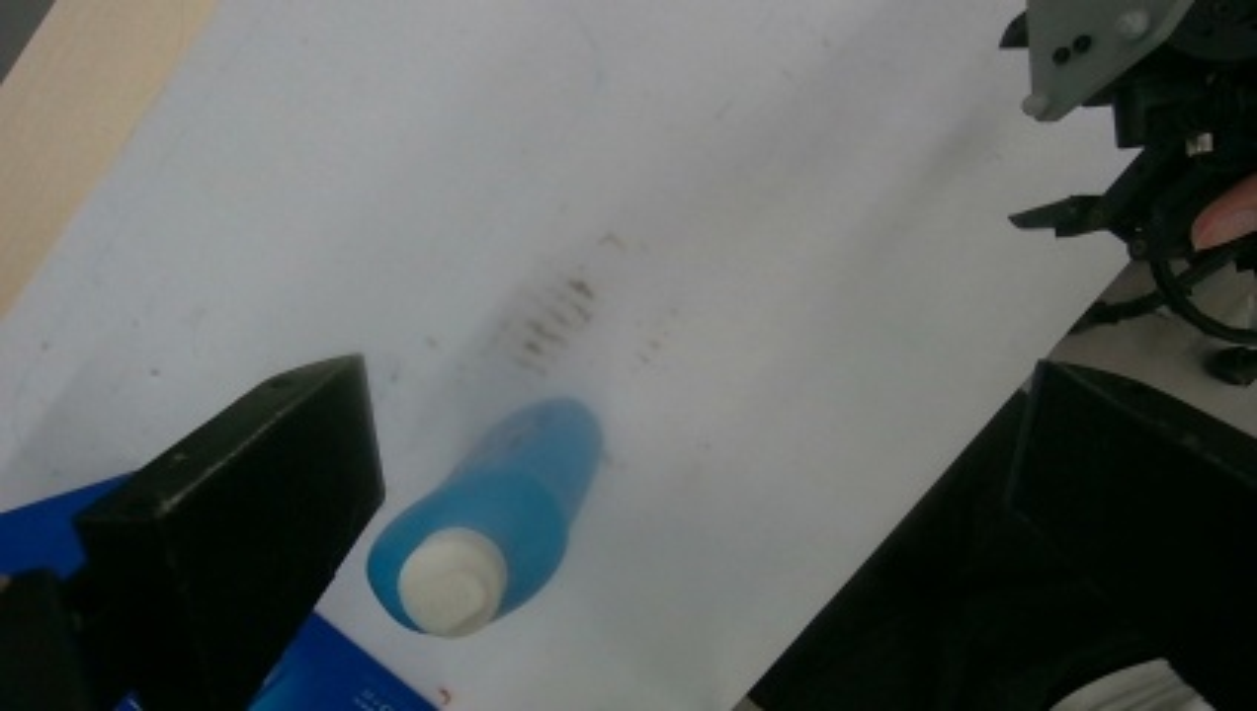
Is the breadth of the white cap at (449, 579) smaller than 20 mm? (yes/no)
No.
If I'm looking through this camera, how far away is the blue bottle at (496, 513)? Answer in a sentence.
Its depth is about 219 mm.
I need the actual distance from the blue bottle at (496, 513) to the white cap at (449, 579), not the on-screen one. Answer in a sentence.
I'd say 30 mm.
